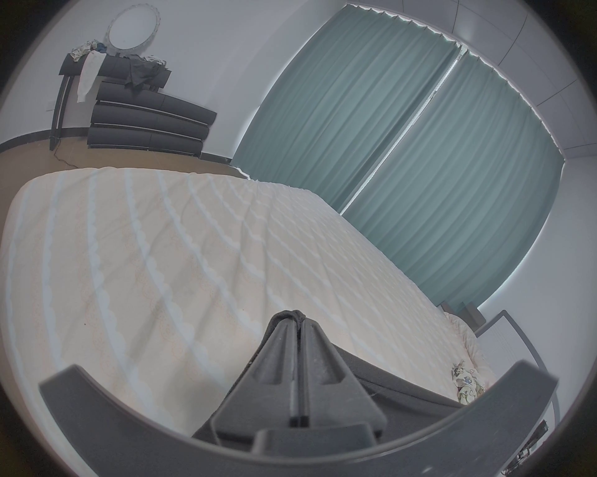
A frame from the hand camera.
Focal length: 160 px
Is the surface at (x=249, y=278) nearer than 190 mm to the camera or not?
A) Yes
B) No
B) No
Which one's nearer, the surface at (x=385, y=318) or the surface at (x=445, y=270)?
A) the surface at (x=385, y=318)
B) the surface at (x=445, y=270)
A) the surface at (x=385, y=318)
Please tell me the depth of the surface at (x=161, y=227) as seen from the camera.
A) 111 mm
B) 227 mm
B) 227 mm
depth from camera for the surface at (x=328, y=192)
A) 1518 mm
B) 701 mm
A) 1518 mm
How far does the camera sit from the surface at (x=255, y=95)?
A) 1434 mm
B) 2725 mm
A) 1434 mm
